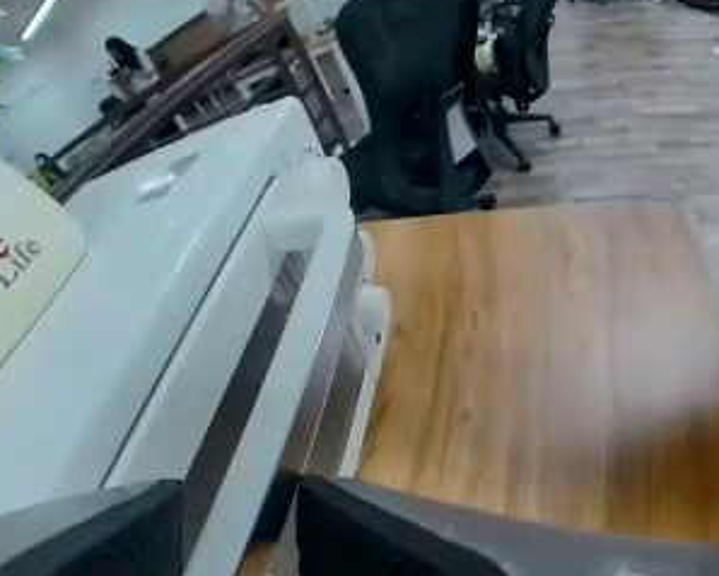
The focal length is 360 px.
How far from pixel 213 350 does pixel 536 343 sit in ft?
1.097

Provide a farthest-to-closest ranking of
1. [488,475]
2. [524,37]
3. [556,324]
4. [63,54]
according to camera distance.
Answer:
[63,54] → [524,37] → [556,324] → [488,475]

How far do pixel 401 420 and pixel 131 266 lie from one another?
289 millimetres

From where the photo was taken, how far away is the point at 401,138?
1.079 metres

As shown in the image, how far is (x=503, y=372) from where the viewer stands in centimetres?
35.6

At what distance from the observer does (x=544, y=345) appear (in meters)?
0.362

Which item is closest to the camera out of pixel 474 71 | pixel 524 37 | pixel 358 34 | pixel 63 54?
pixel 358 34

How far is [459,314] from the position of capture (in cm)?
41.4

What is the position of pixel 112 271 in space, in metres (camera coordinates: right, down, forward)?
(-0.109, -0.008, 0.136)

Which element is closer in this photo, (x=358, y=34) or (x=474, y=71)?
(x=358, y=34)

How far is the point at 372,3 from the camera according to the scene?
28.69 inches

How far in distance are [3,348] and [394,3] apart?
0.977 meters

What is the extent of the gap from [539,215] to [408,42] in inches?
24.85

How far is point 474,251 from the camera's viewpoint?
472 millimetres

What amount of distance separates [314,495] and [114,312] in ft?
0.319

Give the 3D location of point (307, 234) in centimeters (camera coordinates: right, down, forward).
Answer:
(-2.3, -2.5, 16.6)

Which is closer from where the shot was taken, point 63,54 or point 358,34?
point 358,34

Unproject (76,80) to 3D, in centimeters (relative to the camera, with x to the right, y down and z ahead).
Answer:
(-360.7, -293.4, 351.5)

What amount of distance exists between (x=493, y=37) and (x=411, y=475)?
1.845 m

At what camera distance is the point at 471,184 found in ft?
3.945

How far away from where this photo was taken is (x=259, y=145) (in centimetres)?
18.5

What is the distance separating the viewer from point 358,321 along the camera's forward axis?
0.314 metres

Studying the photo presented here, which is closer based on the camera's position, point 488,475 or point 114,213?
point 114,213
